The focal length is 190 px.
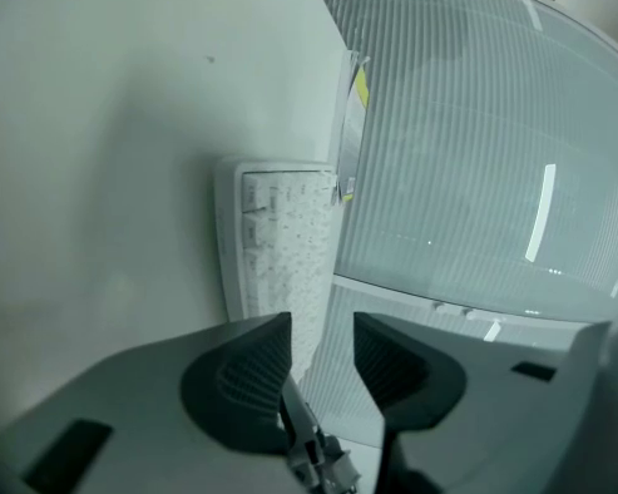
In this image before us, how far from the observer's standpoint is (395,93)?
32.0 centimetres

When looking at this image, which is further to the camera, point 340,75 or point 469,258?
point 469,258

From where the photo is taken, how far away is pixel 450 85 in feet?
0.858

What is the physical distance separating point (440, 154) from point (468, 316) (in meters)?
0.439

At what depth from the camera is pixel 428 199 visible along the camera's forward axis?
383 mm

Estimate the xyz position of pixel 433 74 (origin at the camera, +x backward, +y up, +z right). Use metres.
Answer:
(-0.267, 0.385, 0.276)

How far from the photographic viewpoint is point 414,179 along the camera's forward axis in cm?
38.0

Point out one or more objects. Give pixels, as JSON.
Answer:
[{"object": "keyboard", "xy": [285, 253]}]

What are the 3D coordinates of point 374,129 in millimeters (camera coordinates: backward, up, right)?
(-372, 273, 150)

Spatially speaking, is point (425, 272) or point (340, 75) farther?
point (425, 272)

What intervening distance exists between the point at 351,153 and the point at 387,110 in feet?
0.606

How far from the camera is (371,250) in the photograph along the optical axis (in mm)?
483

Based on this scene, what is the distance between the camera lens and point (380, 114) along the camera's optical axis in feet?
1.159

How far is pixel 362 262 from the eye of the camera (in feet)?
1.656

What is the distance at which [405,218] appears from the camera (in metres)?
0.421

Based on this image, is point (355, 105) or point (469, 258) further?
point (469, 258)

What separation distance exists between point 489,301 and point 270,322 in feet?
1.969

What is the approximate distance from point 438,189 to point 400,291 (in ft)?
0.923
